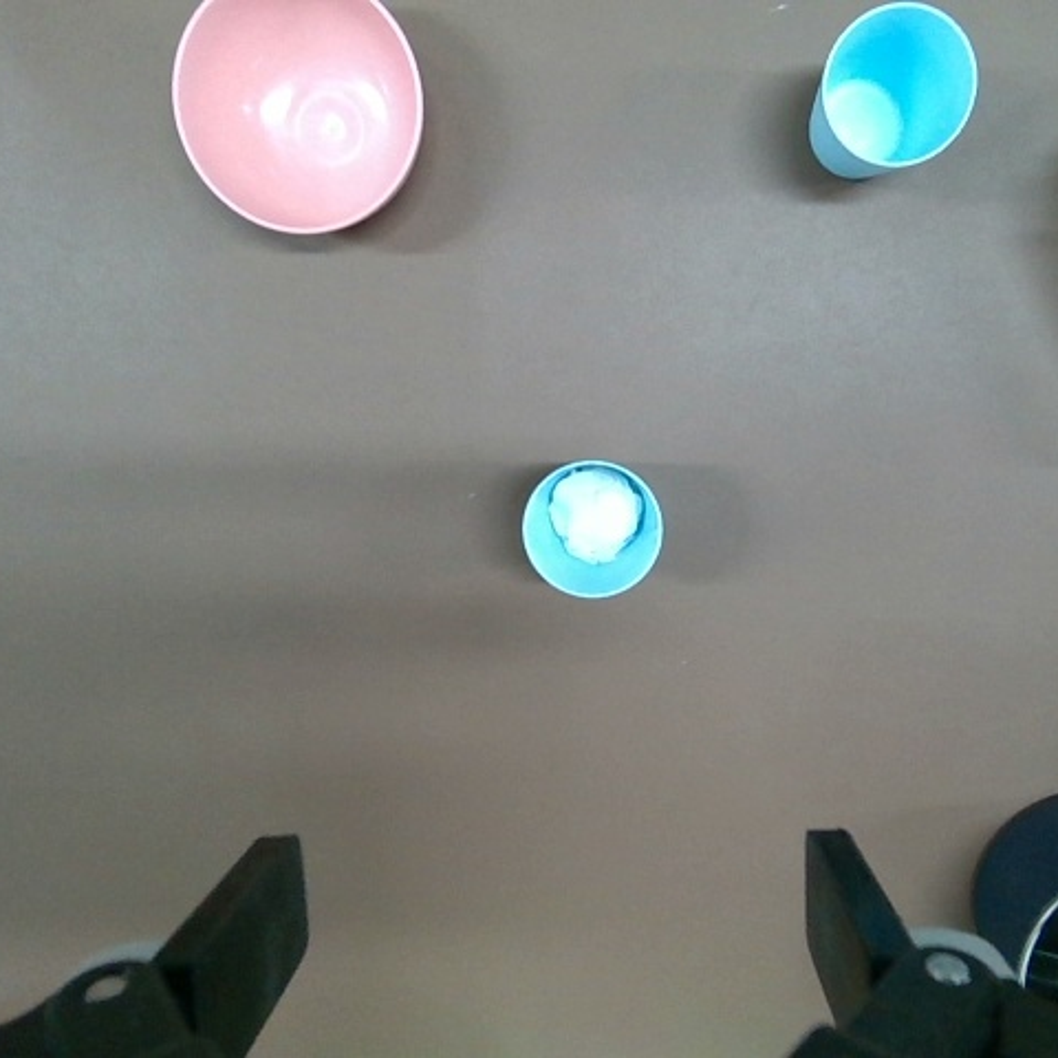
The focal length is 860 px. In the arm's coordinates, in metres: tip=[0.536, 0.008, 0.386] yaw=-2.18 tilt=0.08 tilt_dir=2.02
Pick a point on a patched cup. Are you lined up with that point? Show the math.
Patched cup: at (589, 532)
Spot straight below the gripper: (614, 517)
Gap right in the picture ≈ -0.015 m
Gap up in the picture ≈ -0.009 m
Picture right, in the arm's axes = (cos(yaw), sin(yaw)) = (cos(-2.18), sin(-2.18)) = (-0.572, -0.820)
Picture up, in the arm's axes = (-sin(yaw), cos(yaw)) = (0.820, -0.572)
Move = gap right * picture right + gap up * picture up = -0.015 * (-0.572, -0.820) + (-0.009) * (0.820, -0.572) = (0.001, 0.017) m
Target = tip + move = (0.536, 0.008) + (0.001, 0.017) = (0.537, 0.025) m
Length of the move = sqrt(0.001^2 + 0.017^2) = 0.017 m
Lined up (within 0.02 m)? 0.017 < 0.02, so yes
